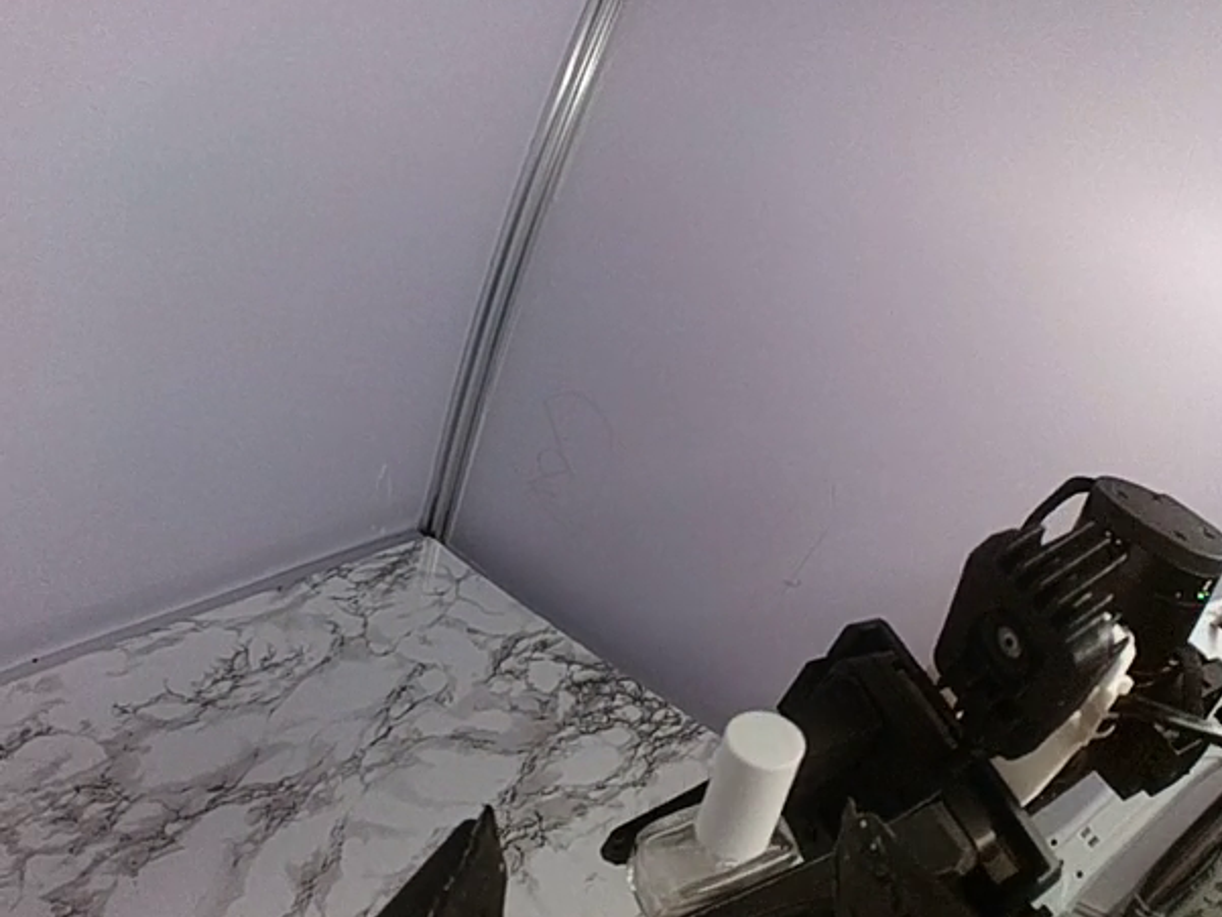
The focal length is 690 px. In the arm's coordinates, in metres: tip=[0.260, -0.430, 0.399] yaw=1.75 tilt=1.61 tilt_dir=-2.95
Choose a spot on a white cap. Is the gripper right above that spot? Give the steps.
White cap: pixel (761, 751)
Where the gripper would land: below the picture
Error right in the picture ≈ 0.018 m
Error up in the picture ≈ 0.027 m
Picture right, in the arm's axes = (cos(yaw), sin(yaw)) = (cos(1.75), sin(1.75)) = (-0.178, 0.984)
Picture up, in the arm's axes = (-sin(yaw), cos(yaw)) = (-0.984, -0.178)
Move = error right × picture right + error up × picture up = 0.018 × (-0.178, 0.984) + 0.027 × (-0.984, -0.178) = (-0.030, 0.013) m
Goal = tip + move = (0.260, -0.430) + (-0.030, 0.013) = (0.230, -0.417) m
Distance to move = √((-0.030)² + 0.013²) = 0.033 m
Lined up (within 0.02 m)? 0.033 ≥ 0.02, so no
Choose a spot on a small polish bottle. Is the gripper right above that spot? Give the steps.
Small polish bottle: pixel (702, 852)
Where the gripper would land: below the picture
Error right in the picture ≈ 0.022 m
Error up in the picture ≈ 0.032 m
Picture right, in the arm's axes = (cos(yaw), sin(yaw)) = (cos(1.75), sin(1.75)) = (-0.178, 0.984)
Picture up, in the arm's axes = (-sin(yaw), cos(yaw)) = (-0.984, -0.178)
Move = error right × picture right + error up × picture up = 0.022 × (-0.178, 0.984) + 0.032 × (-0.984, -0.178) = (-0.035, 0.016) m
Goal = tip + move = (0.260, -0.430) + (-0.035, 0.016) = (0.225, -0.414) m
Distance to move = √((-0.035)² + 0.016²) = 0.038 m
Lined up (within 0.02 m)? 0.038 ≥ 0.02, so no
